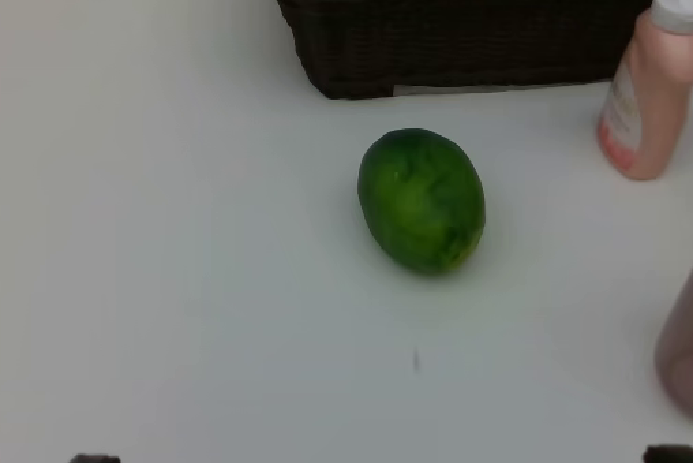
Input: With the gripper at the image centre, which of its sides is less likely to bump the dark basket at (487, 25), left or right?
[A] right
[B] left
Output: B
Input: Someone named the side of the green fruit at (423, 200) that the pink bottle at (651, 86) is on and got it wrong. Which side did they name, right or left?
[A] left
[B] right
Output: A
Input: Making a two-panel strip of the pink bottle at (651, 86) and the green fruit at (423, 200) arranged as they are in the photo, which panel goes on the left, the pink bottle at (651, 86) or the green fruit at (423, 200)?
[A] the green fruit
[B] the pink bottle
Output: A
